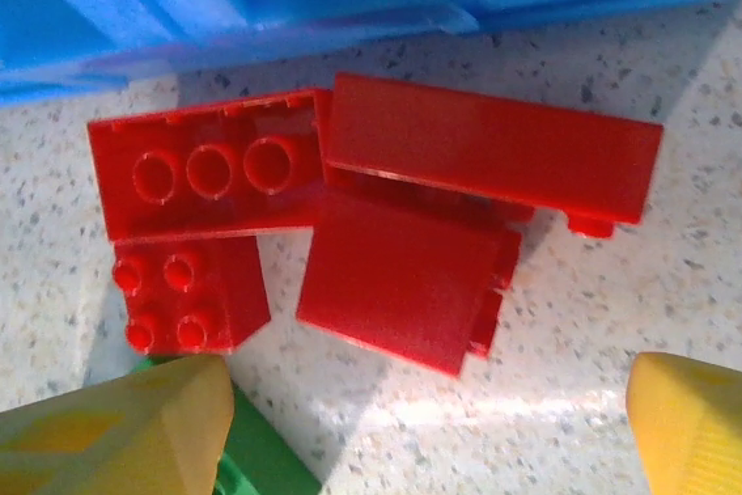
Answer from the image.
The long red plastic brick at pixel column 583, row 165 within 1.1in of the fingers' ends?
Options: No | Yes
No
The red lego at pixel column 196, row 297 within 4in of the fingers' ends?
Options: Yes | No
Yes
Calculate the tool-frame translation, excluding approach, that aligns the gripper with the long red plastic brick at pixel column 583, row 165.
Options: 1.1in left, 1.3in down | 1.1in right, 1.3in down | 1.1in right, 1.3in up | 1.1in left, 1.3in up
1.1in right, 1.3in up
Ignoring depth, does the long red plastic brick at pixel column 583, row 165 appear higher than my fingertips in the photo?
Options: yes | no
yes
